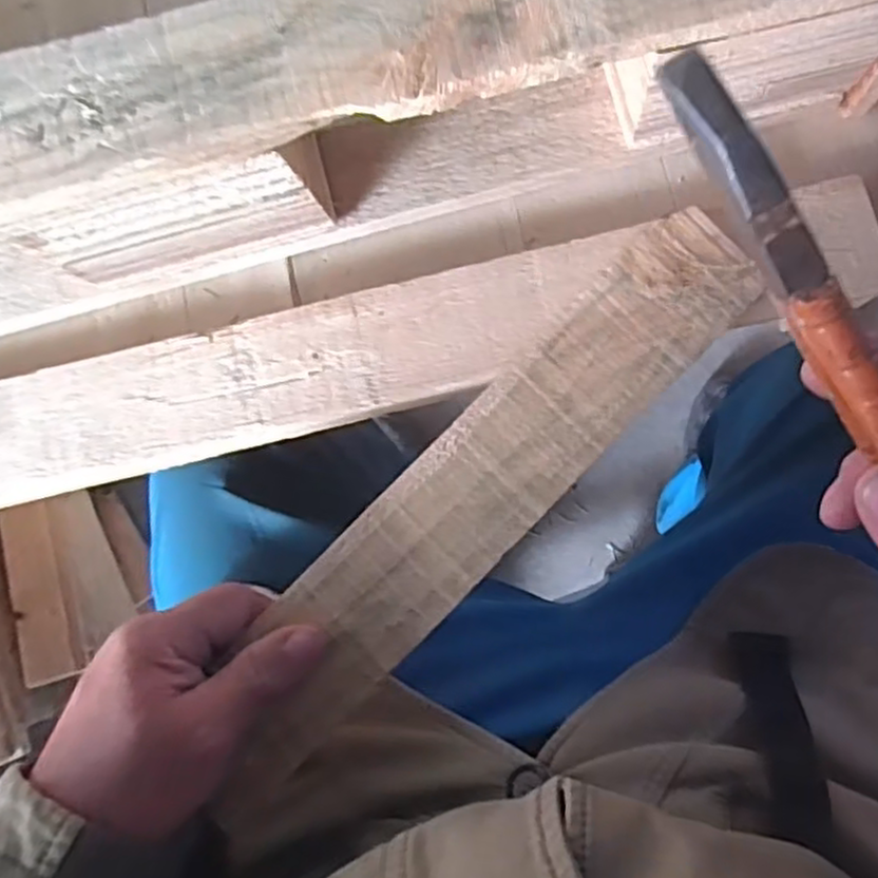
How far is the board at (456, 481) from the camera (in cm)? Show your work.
Endpoints: (753, 266), (215, 811)
Physical span: about 35.8 cm
Span in the image = sqrt((753 - 215)^2 + (811 - 266)^2) = 766 px
Focal length: about 750 px
Distance = focal length * physical span / span in the image = 750 * 35.8 / 766 = 35.1 cm
